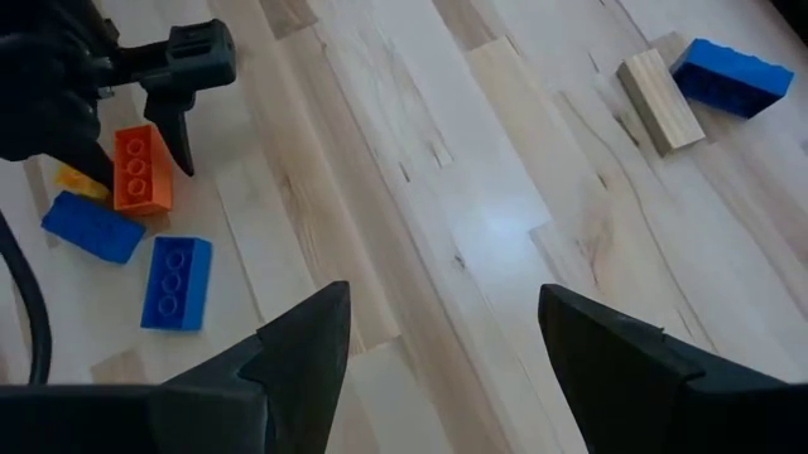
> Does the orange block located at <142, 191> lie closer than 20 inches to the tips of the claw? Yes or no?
Yes.
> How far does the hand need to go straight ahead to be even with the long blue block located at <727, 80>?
7.6 inches.
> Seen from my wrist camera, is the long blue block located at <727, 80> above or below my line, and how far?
2.2 inches up.
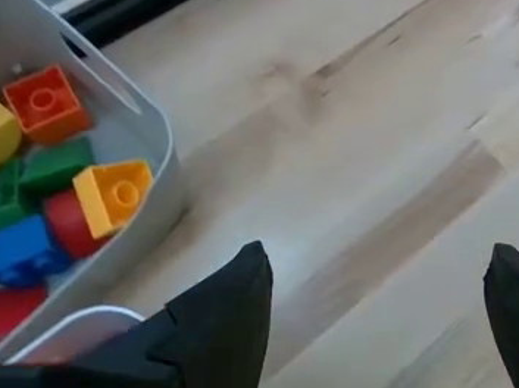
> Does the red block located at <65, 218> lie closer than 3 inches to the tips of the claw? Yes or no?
No.
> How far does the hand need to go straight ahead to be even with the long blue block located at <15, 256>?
4.1 inches.
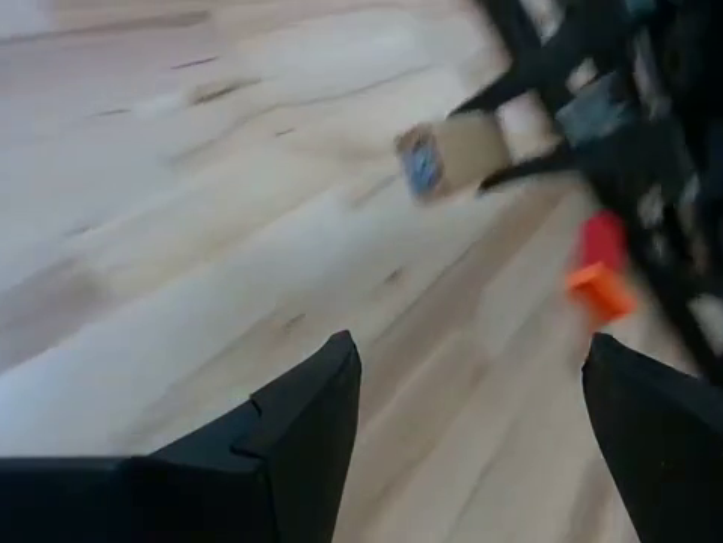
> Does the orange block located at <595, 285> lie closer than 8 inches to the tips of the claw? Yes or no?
No.
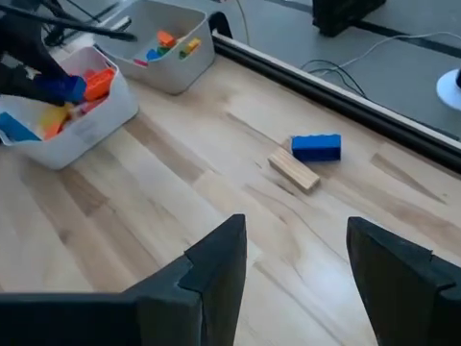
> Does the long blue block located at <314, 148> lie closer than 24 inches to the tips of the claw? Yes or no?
Yes.
